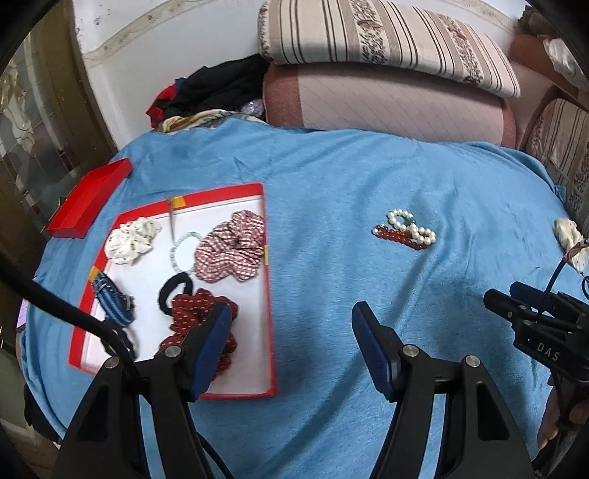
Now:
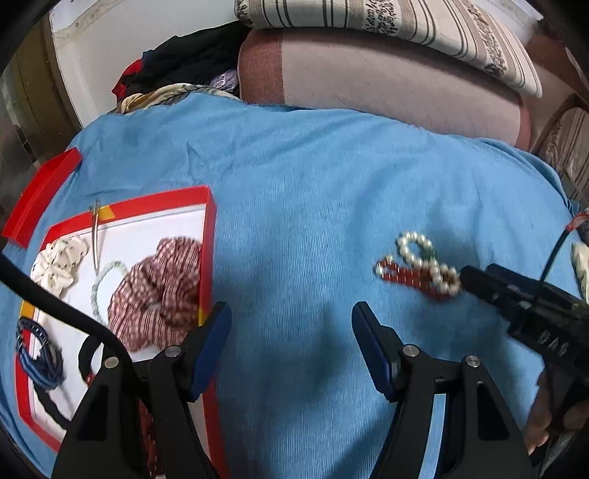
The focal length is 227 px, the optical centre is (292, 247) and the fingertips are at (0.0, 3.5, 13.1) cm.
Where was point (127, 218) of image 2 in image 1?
[197, 206]
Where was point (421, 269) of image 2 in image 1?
[404, 231]
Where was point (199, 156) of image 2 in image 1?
[245, 166]
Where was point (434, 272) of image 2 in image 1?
[414, 232]
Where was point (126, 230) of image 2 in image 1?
[193, 215]
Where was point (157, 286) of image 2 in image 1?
[235, 236]
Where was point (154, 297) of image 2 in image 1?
[232, 244]
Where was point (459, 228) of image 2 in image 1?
[434, 205]
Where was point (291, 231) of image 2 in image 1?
[316, 209]
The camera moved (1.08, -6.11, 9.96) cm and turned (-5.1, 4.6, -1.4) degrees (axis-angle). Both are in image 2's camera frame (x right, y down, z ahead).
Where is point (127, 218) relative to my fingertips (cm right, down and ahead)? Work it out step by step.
Same point in image 1: (197, 206)
Lens distortion: too large to triangulate
Depth ≈ 19.6 cm
Right of the camera ≈ -17.8 cm
Down from the camera ≈ -3.1 cm
From the fingertips = (right, down, depth) - fingertips = (-17.8, -3.1, 19.6) - (0.0, 3.5, 13.1) = (-17.8, -6.6, 6.5) cm
Is that point where the fingertips would close? no
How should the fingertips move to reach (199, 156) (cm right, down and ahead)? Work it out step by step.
Same point in image 1: (245, 166)
Lens distortion: too large to triangulate
Depth ≈ 26.0 cm
Right of the camera ≈ -12.2 cm
Down from the camera ≈ -11.8 cm
From the fingertips = (right, down, depth) - fingertips = (-12.2, -11.8, 26.0) - (0.0, 3.5, 13.1) = (-12.2, -15.3, 12.9) cm
Is that point where the fingertips would close? no
